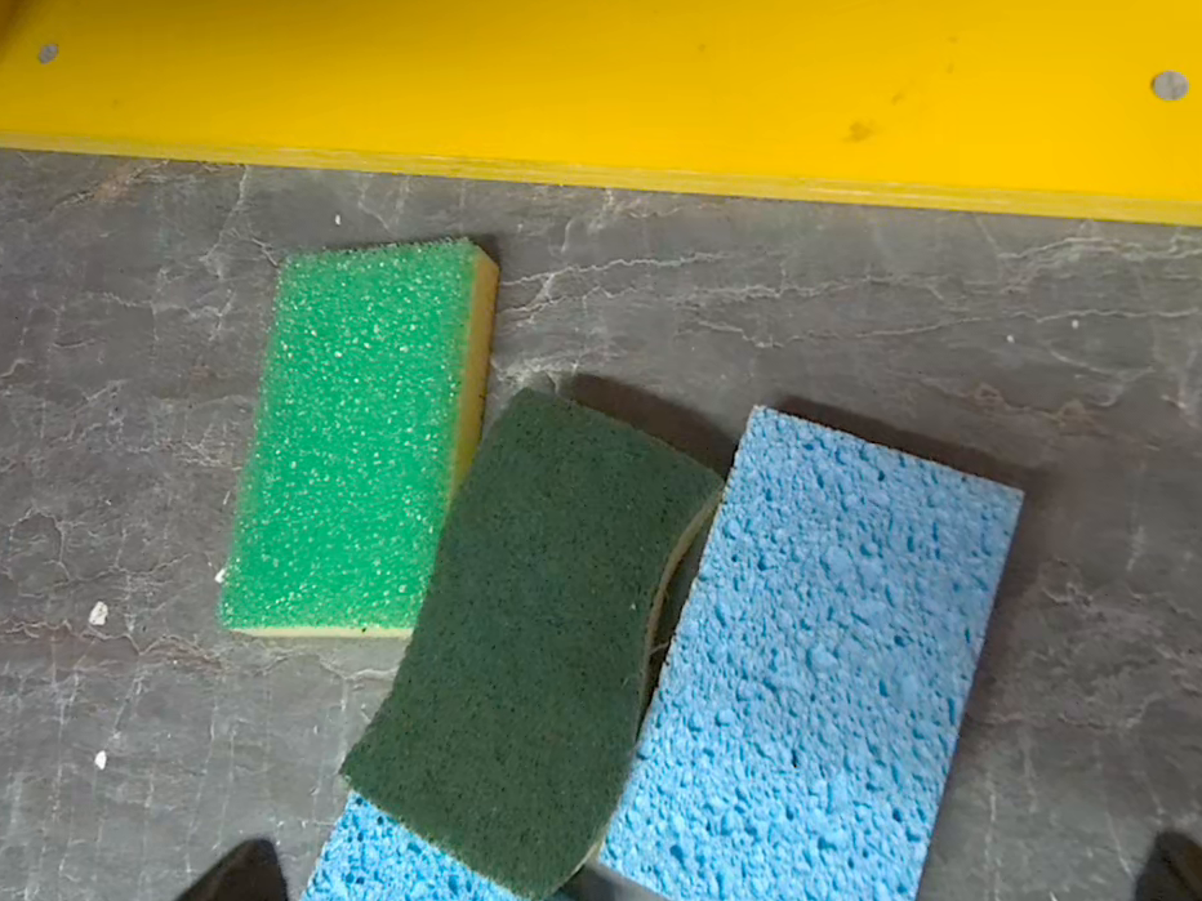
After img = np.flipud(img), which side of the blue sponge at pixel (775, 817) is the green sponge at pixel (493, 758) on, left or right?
left
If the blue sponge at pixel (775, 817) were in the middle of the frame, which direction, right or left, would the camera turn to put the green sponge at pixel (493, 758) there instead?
left
